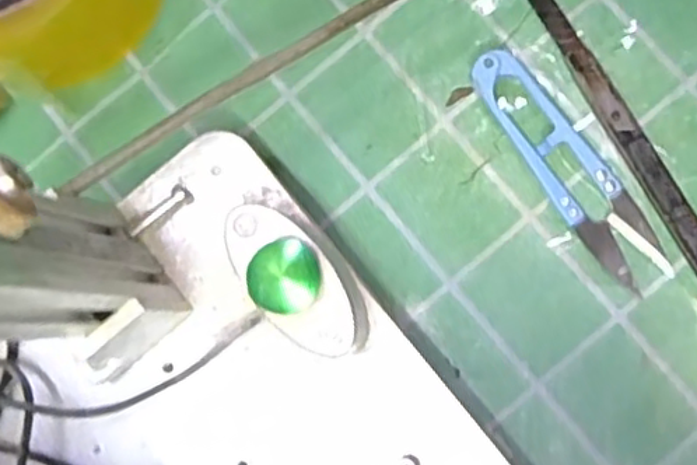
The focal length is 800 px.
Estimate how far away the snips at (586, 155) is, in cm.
29.4
